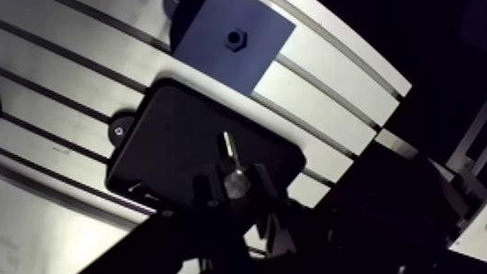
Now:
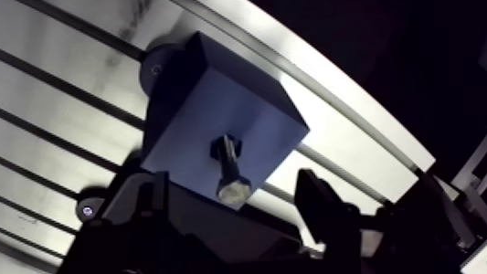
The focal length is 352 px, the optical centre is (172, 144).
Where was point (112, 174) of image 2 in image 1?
[141, 96]
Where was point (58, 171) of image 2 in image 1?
[94, 97]
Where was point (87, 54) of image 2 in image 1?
out of view
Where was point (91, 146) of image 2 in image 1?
[125, 70]
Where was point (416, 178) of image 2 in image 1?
[397, 102]
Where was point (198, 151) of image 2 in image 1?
[218, 44]
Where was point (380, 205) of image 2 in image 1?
[370, 128]
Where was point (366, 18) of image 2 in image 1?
[352, 5]
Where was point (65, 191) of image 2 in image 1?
[99, 116]
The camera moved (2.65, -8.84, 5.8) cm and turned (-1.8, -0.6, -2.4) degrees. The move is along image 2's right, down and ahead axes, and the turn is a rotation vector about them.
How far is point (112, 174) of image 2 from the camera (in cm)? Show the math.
Match in image 1: (141, 96)
Lens distortion: small
Corrected for the turn = (141, 96) rotated by (1.8, 0.6, 2.4) degrees = (147, 84)
Disparity in y = 84 - 174 = -90 px
Pixels from centre = 84 - 144 = -60 px
Depth = (focal length · move down - pixels from centre · move ahead) / disparity = (352 · (-8.84) - (-60) · 5.8) / (-90) = (-3111.68 - (-348)) / (-90) = -2763.68 / (-90) = 30.7 cm
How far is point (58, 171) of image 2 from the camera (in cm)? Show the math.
Match in image 1: (94, 97)
Lens distortion: too large to triangulate
Estimated depth ≈ 30.1 cm
